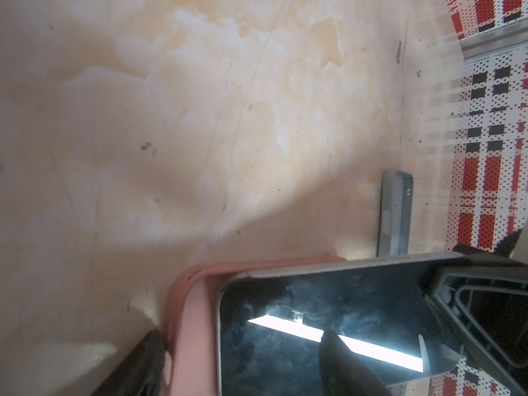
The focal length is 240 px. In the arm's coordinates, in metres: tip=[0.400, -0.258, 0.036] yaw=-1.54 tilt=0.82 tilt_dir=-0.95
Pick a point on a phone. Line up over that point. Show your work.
Phone: pixel (264, 348)
Spot straight below the gripper: (216, 330)
Offset right in the picture ~ 0.022 m
Offset up in the picture ~ -0.012 m
Picture right, in the arm's axes = (cos(yaw), sin(yaw)) = (cos(-1.54), sin(-1.54)) = (0.031, -1.000)
Picture up, in the arm's axes = (-sin(yaw), cos(yaw)) = (1.000, 0.031)
Move = offset right * picture right + offset up * picture up = 0.022 * (0.031, -1.000) + (-0.012) * (1.000, 0.031) = (-0.011, -0.022) m
Target = tip + move = (0.400, -0.258) + (-0.011, -0.022) = (0.389, -0.280) m
Distance to move = sqrt((-0.011)**2 + (-0.022)**2) = 0.025 m
Lined up to begin with (within 0.02 m)? 0.025 >= 0.02, so no
